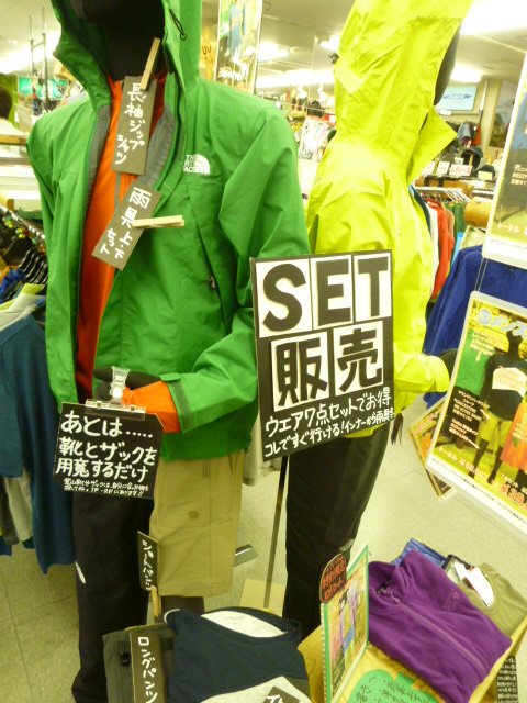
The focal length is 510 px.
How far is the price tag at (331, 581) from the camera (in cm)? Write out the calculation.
Edge pixels: (338, 553), (328, 601)
Actual size ≈ 10.1 cm
Apparent size = √((338 - 328)² + (601 - 553)²) = 49 px
Depth = focal length · actual size / apparent size = 510 · 10.1 / 49 = 105.1 cm
